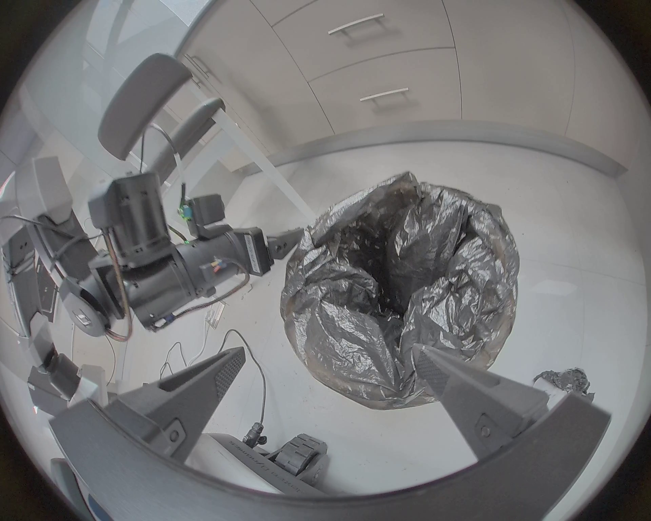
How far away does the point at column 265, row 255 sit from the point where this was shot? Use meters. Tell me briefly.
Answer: The distance from the camera to the point at column 265, row 255 is 0.180 m.
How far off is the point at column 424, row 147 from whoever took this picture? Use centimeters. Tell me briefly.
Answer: The camera sees the point at column 424, row 147 at a depth of 52.3 cm.
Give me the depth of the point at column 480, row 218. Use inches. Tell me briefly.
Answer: The point at column 480, row 218 sits 5.1 in from the camera.
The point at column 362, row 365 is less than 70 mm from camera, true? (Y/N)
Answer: N
